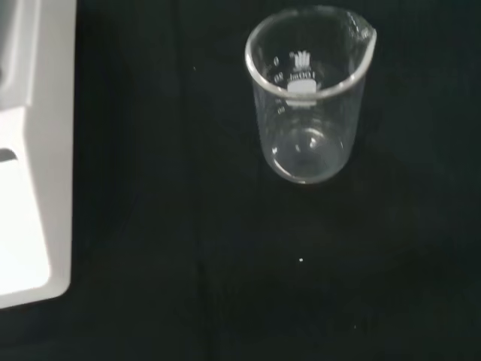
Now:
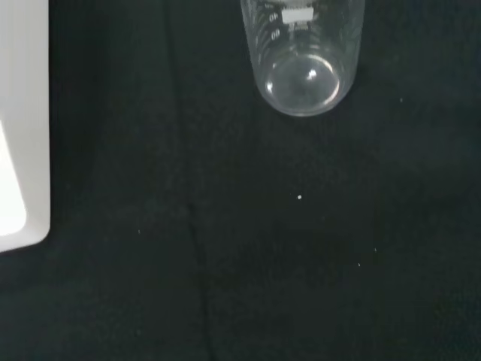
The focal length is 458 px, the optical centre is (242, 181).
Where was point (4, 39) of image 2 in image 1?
[39, 109]
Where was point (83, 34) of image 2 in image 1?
[106, 100]
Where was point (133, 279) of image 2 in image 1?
[144, 333]
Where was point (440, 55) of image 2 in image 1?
[431, 131]
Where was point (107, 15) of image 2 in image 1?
[129, 83]
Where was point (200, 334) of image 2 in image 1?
out of view
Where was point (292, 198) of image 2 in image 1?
[294, 261]
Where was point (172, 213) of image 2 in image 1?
[183, 271]
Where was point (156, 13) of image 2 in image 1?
[174, 83]
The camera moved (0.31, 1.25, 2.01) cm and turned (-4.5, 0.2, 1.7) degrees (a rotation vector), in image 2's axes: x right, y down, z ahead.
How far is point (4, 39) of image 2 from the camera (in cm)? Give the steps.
Match in image 1: (39, 109)
Lens distortion: small
Corrected for the turn = (39, 109) rotated by (4.5, -0.2, -1.7) degrees = (31, 78)
Disparity in y = 78 - 39 = 39 px
Pixels from centre = 78 - 181 = -103 px
Depth = (focal length * move down - pixels from centre * move ahead) / disparity = (458 * 1.25 - (-103) * 2.01) / 39 = (572.5 - (-207.03)) / 39 = 779.53 / 39 = 20.0 cm
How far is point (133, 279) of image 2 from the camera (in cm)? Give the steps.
Match in image 1: (144, 333)
Lens distortion: small
Corrected for the turn = (144, 333) rotated by (4.5, -0.2, -1.7) degrees = (148, 297)
Disparity in y = 297 - 279 = 18 px
Pixels from centre = 297 - 181 = 116 px
Depth = (focal length * move down - pixels from centre * move ahead) / disparity = (458 * 1.25 - 116 * 2.01) / 18 = (572.5 - 233.16) / 18 = 339.34 / 18 = 18.9 cm
